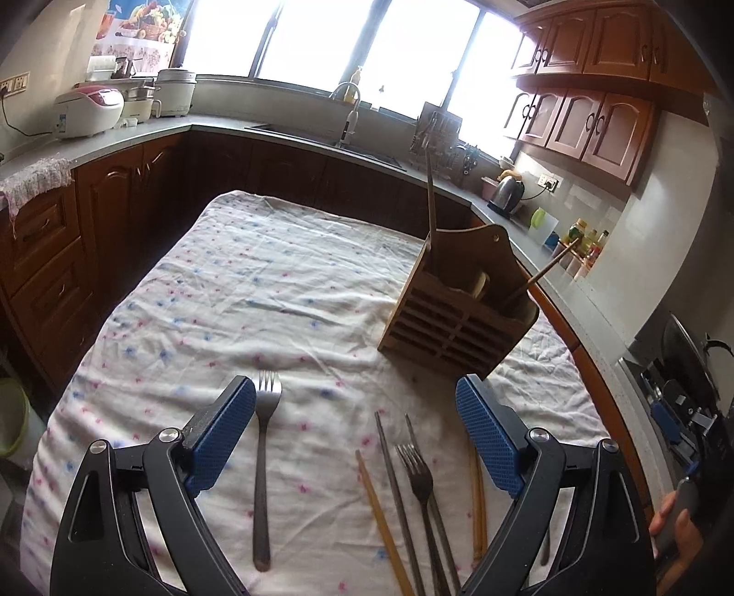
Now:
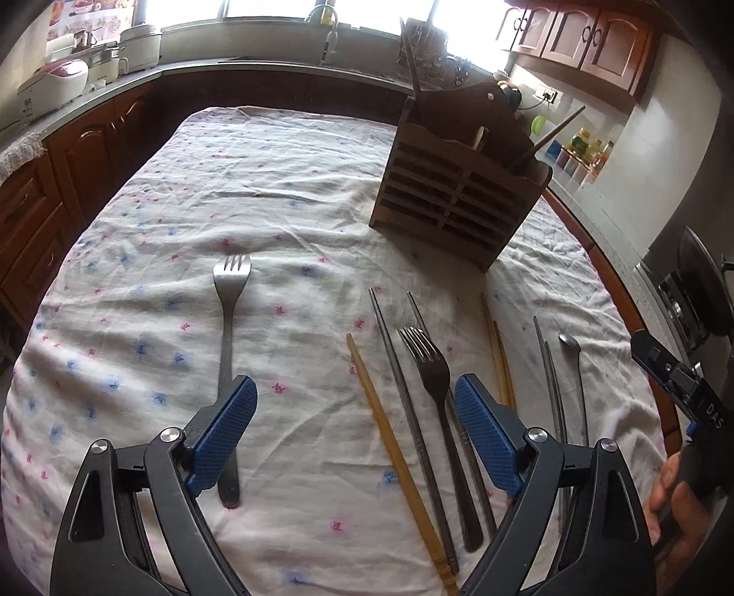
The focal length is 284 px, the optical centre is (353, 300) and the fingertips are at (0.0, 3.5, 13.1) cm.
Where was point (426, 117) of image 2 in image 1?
[437, 260]
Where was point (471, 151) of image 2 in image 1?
[472, 298]
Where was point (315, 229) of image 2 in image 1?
[332, 352]
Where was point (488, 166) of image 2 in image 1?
[484, 311]
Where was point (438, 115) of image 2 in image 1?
[448, 258]
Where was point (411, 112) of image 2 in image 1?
[426, 262]
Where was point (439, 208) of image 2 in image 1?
[439, 342]
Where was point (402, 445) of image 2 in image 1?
[392, 532]
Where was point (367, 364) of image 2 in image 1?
[370, 473]
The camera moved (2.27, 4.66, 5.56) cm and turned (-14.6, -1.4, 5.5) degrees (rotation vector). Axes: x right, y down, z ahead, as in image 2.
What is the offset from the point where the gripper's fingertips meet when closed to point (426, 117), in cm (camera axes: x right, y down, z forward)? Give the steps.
Same point in image 1: (437, 260)
Lens distortion: too large to triangulate
Depth by eye ≈ 23.5 cm
Right of the camera ≈ 7.4 cm
Down from the camera ≈ -18.5 cm
From the fingertips = (right, down, depth) − fingertips = (7.4, -18.5, 23.5) − (0.0, 3.5, 13.1) = (7.4, -22.0, 10.4) cm
If I closed now, would that point be between the fingertips? no
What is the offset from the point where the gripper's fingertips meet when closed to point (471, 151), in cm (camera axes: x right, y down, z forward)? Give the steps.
Same point in image 1: (472, 298)
Lens distortion: too large to triangulate
Depth by eye ≈ 20.2 cm
Right of the camera ≈ 10.1 cm
Down from the camera ≈ -12.8 cm
From the fingertips = (right, down, depth) − fingertips = (10.1, -12.8, 20.2) − (0.0, 3.5, 13.1) = (10.1, -16.3, 7.1) cm
If I closed now, would that point be between the fingertips? no
